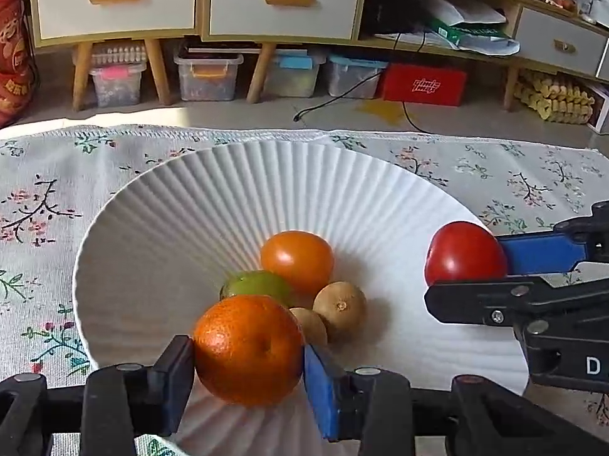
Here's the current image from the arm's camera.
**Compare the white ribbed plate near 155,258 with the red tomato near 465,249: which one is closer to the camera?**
the red tomato

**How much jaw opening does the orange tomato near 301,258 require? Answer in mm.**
36 millimeters

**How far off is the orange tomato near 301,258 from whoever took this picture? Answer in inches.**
8.7 inches

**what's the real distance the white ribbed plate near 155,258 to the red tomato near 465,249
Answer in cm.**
13.8 centimeters

